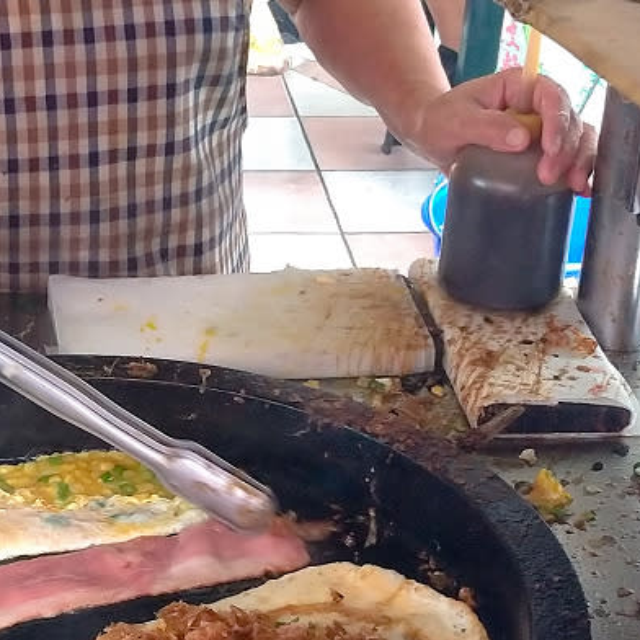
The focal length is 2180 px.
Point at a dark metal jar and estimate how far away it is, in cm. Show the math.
Pixel: (503, 231)
Edges: (498, 152), (508, 307)
Apparent span = sqrt((508 - 498)^2 + (307 - 152)^2) = 155 px
Physical span ≈ 9.7 cm
Depth = focal length * physical span / apparent span = 2180 * 9.7 / 155 = 136.4 cm
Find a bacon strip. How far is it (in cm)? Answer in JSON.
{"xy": [103, 577], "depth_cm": 121.6}
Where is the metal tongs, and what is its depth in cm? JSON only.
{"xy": [110, 422], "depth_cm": 114.8}
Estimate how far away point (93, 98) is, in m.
1.444
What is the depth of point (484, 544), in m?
1.182
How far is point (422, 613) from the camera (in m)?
1.178
